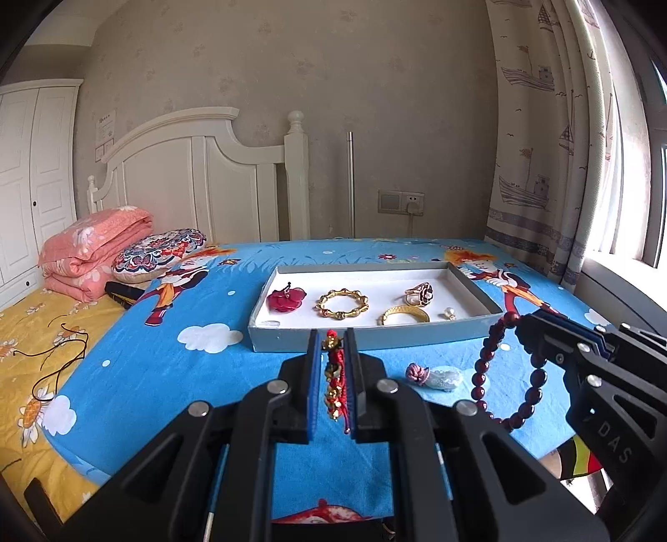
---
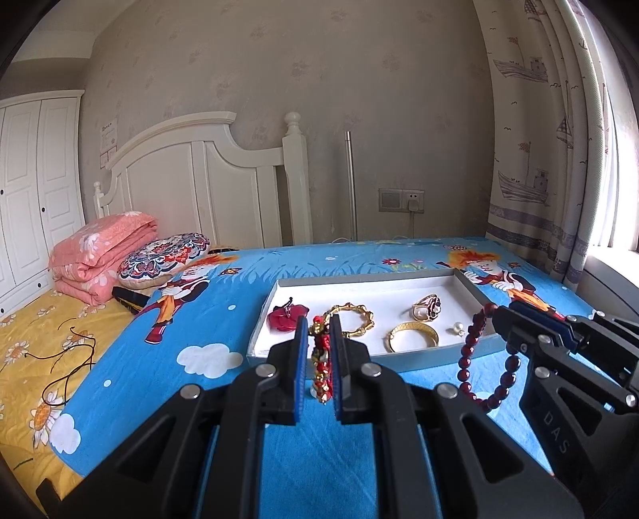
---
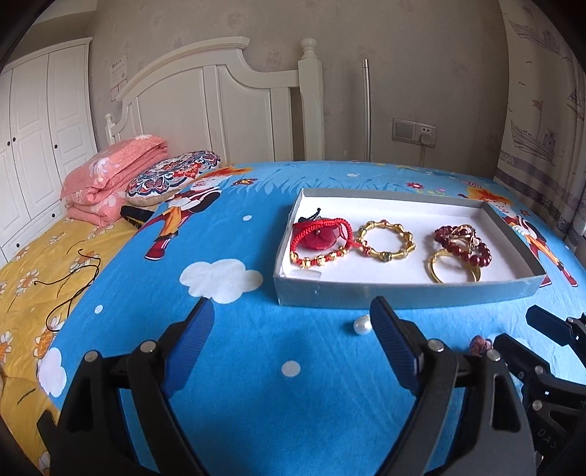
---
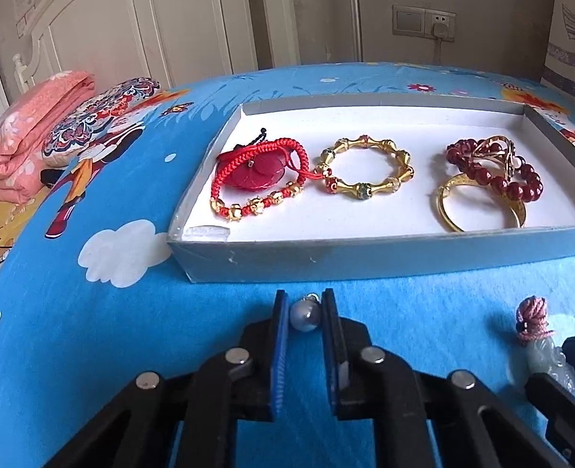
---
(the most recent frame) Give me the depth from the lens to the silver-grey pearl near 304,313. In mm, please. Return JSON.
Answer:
{"estimate_mm": 118}
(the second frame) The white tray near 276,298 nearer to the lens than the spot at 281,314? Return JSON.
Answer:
{"estimate": false}
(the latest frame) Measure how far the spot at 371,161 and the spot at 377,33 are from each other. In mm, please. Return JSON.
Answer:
{"estimate_mm": 679}
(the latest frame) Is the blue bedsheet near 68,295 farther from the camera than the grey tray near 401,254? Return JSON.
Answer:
{"estimate": true}
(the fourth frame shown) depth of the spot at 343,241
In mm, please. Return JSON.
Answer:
{"estimate_mm": 120}
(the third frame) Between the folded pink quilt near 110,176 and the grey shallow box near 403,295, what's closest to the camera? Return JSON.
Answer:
{"estimate": "grey shallow box"}
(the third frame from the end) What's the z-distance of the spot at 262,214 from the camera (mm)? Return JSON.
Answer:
{"estimate_mm": 969}
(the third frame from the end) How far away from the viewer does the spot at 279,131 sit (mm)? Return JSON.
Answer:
{"estimate_mm": 878}
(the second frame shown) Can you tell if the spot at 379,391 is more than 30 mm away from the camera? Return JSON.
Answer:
{"estimate": true}
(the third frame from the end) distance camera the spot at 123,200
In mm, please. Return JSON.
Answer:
{"estimate_mm": 1124}
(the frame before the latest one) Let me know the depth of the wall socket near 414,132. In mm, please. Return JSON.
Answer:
{"estimate_mm": 691}
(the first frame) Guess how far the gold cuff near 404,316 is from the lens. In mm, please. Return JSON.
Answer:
{"estimate_mm": 320}
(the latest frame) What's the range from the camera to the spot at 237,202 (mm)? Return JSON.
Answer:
{"estimate_mm": 192}
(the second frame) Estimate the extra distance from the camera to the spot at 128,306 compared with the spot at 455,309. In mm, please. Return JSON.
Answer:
{"estimate_mm": 369}
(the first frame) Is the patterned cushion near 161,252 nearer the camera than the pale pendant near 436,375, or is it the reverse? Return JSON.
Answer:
{"estimate": "pale pendant"}
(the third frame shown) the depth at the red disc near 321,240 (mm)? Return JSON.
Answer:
{"estimate_mm": 226}
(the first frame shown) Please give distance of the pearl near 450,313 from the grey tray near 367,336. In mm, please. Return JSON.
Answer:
{"estimate_mm": 127}
